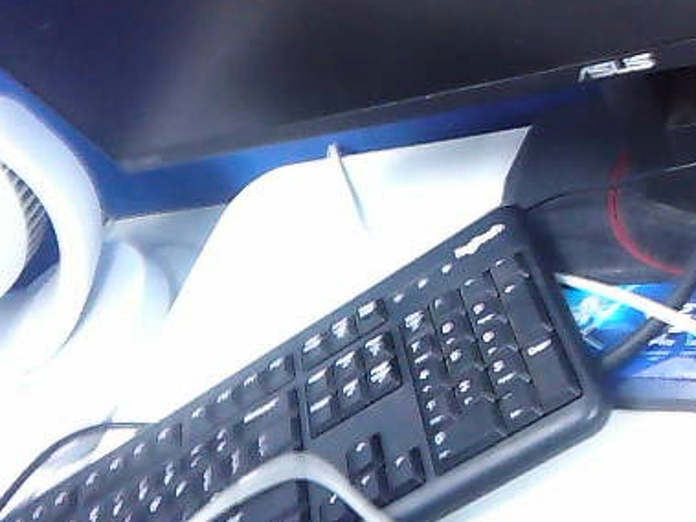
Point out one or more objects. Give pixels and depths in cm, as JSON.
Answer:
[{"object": "black keyboard", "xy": [296, 425], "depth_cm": 44.6}]

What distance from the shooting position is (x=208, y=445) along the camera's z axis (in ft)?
1.569

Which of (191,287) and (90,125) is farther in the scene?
(191,287)

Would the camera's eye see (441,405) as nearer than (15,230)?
Yes

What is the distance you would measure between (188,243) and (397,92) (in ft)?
1.370

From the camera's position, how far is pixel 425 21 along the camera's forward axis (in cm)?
31.4

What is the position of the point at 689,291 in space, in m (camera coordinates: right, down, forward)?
(0.148, 0.013, 0.351)

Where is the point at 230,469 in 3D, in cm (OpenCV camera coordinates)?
(-6.2, 11.0, 45.7)

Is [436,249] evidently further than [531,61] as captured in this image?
Yes

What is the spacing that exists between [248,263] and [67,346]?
0.597 feet

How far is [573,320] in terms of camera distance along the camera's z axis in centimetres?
38.6

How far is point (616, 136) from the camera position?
0.461 m

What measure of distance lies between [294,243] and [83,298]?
191 mm

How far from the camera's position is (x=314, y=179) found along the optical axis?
63.4cm

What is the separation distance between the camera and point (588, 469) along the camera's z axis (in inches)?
14.30

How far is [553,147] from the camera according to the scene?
0.487 m

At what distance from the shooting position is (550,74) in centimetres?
31.5

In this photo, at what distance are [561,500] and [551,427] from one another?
0.121ft
